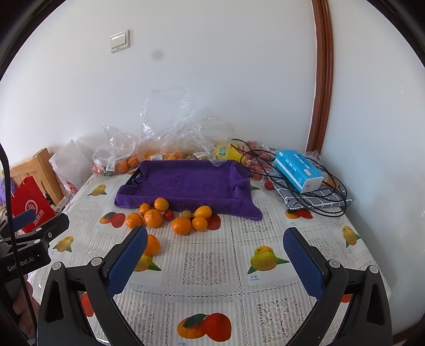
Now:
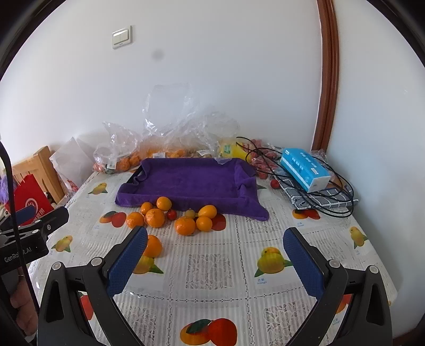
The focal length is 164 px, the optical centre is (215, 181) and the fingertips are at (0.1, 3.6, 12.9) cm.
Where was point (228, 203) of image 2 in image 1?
[222, 203]
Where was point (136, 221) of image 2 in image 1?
[135, 221]
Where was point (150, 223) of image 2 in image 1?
[148, 223]
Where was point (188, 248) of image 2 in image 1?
[185, 247]
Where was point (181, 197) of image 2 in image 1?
[178, 198]
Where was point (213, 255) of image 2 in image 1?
[208, 254]
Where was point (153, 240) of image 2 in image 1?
[151, 239]
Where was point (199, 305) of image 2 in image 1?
[195, 300]
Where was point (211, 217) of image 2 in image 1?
[207, 217]
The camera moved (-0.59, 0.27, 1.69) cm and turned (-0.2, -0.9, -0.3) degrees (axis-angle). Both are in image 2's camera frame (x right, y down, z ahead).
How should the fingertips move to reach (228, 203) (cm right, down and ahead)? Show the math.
In image 1: (222, 203)
Lens distortion: small
Corrected for the turn = (222, 203) rotated by (0.2, 0.9, 0.3) degrees = (224, 202)
Disparity in x = 224 − 228 = -4 px, too small to triangulate
Estimated depth ≈ 36.7 cm
Right of the camera = (x − centre x) × depth ÷ focal length = (228 − 215) × 36.7 ÷ 164 = 2.9 cm
Down from the camera = (y − centre y) × depth ÷ focal length = (203 − 181) × 36.7 ÷ 164 = 4.9 cm
From the fingertips = (right, down, depth) − fingertips = (2.9, 4.9, 36.7) − (0.1, 3.6, 12.9) = (2.8, 1.3, 23.8) cm
If I closed now, would that point be between the fingertips? no
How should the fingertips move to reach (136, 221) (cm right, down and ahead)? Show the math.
In image 1: (135, 221)
Lens distortion: too large to triangulate
Estimated depth ≈ 32.3 cm
Right of the camera ≈ -17.2 cm
Down from the camera ≈ 8.8 cm
From the fingertips = (right, down, depth) − fingertips = (-17.2, 8.8, 32.3) − (0.1, 3.6, 12.9) = (-17.3, 5.2, 19.4) cm
If I closed now, would that point be between the fingertips? no
